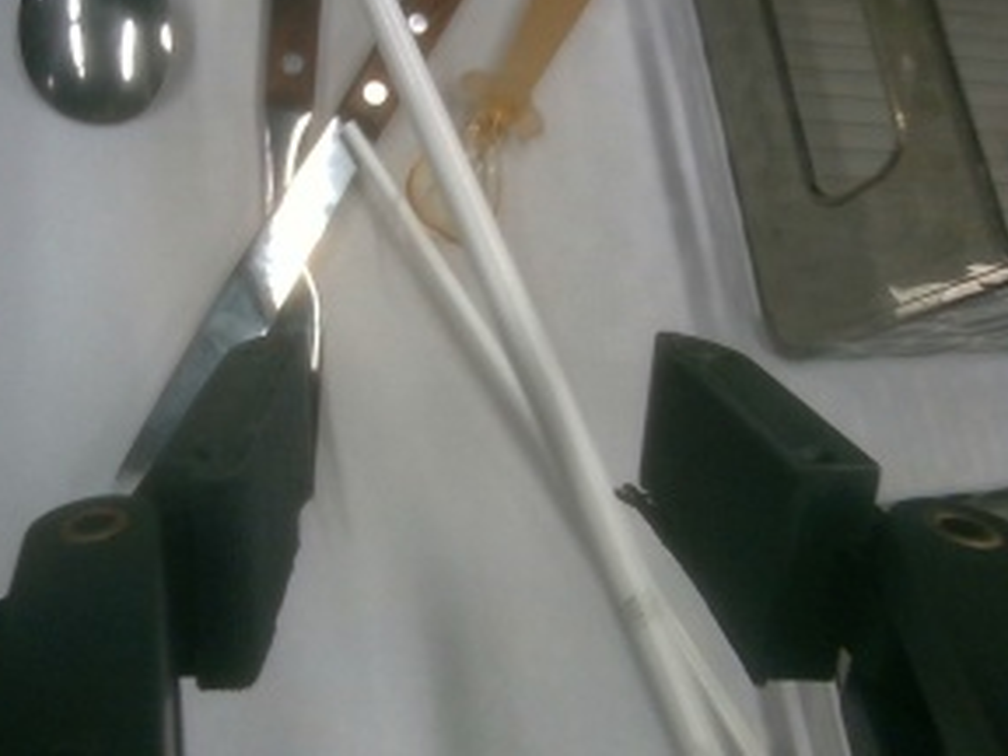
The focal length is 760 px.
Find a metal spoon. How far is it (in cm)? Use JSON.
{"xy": [96, 22], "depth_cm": 19.2}
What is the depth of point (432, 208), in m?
0.211
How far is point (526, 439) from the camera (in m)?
0.200
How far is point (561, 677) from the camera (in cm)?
18.5
